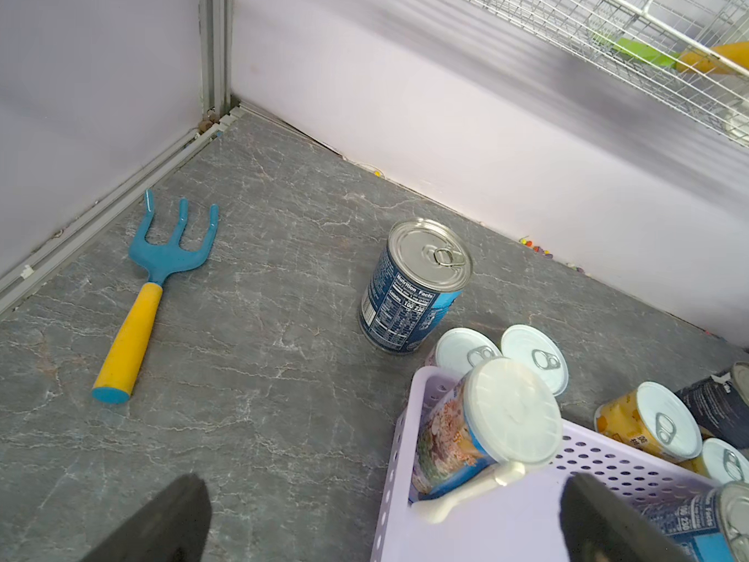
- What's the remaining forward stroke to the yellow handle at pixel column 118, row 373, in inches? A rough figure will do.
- 6 inches more.
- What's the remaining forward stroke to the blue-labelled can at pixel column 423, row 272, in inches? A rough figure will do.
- 9 inches more.
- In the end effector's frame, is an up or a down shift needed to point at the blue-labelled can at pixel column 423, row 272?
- You'd move down.
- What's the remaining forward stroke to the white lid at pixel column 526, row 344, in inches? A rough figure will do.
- 10 inches more.
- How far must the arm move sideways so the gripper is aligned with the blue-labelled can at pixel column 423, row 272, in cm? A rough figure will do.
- 4 centimeters to the right, more or less.
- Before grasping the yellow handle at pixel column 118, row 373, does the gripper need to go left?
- yes
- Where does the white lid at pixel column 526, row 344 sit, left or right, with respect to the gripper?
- For the white lid at pixel column 526, row 344, it's right.
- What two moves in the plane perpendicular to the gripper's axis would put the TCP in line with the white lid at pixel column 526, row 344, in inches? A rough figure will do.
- To center the white lid at pixel column 526, row 344 on the tool axis, the gripper moves 6 inches to the right and 6 inches down.
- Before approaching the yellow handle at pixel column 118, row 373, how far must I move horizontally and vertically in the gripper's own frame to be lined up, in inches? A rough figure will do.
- It's 8 inches to the left and 4 inches down.
